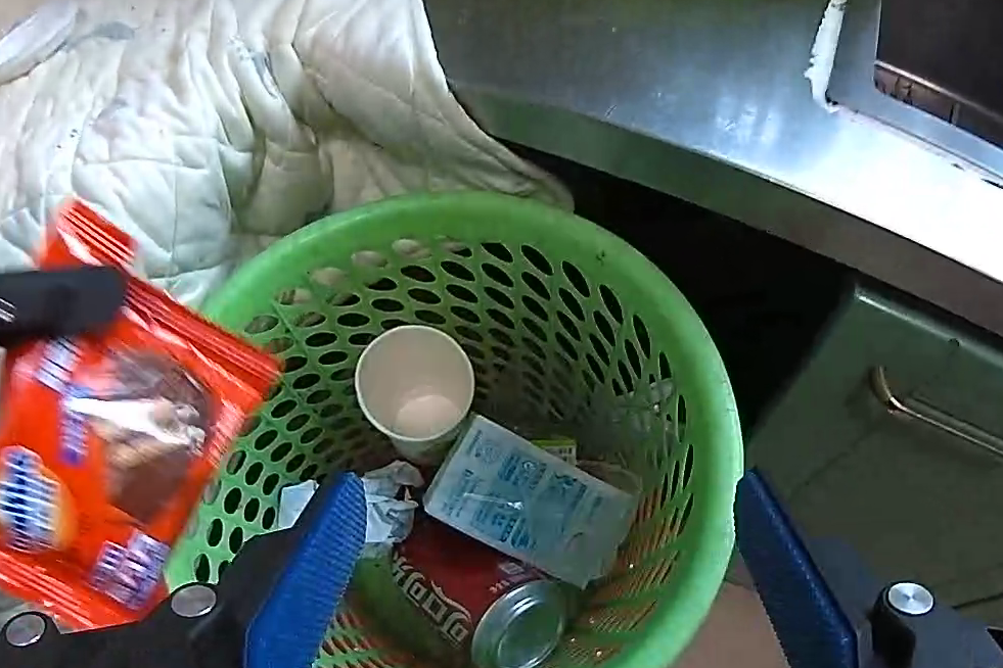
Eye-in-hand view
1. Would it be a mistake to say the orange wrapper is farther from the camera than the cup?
yes
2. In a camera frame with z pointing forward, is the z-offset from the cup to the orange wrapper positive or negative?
negative
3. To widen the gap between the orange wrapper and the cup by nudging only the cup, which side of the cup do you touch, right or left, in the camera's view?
left
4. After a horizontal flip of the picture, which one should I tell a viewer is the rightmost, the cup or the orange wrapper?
the orange wrapper
